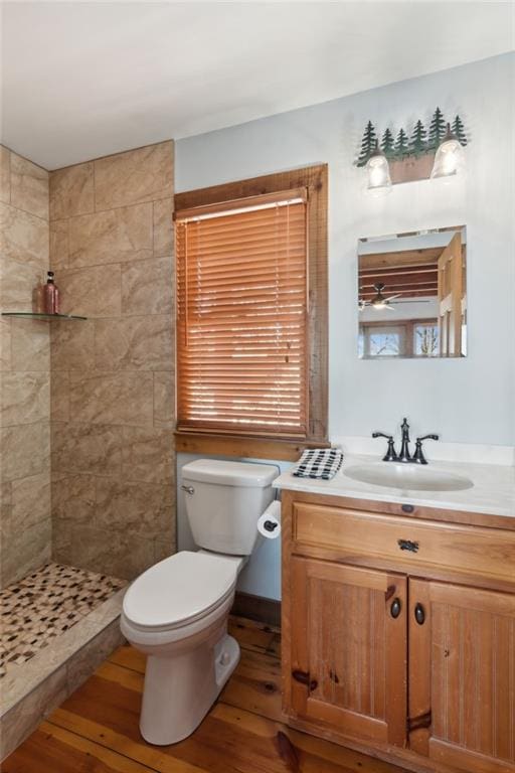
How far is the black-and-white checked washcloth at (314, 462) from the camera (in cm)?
147.4
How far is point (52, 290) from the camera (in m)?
2.297
